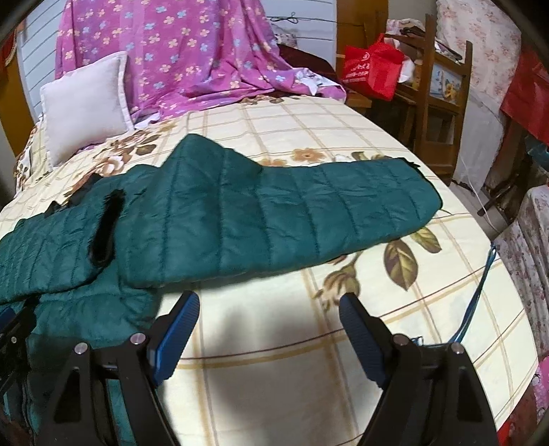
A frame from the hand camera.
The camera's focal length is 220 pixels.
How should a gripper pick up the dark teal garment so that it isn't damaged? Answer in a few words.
pinch the fabric gently
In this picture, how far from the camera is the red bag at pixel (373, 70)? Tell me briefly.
Somewhere near 70.6 cm.
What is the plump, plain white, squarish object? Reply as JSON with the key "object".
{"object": "pillow"}
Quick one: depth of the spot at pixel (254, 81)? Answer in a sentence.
The camera is 73.3 cm from the spot at pixel (254, 81).
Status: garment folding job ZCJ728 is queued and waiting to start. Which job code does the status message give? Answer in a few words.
ZCJ728
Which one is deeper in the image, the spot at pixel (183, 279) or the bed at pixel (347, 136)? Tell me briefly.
Farther: the bed at pixel (347, 136)
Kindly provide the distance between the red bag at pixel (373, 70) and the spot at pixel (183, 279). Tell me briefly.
~103.6 cm
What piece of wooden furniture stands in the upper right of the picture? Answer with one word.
chair
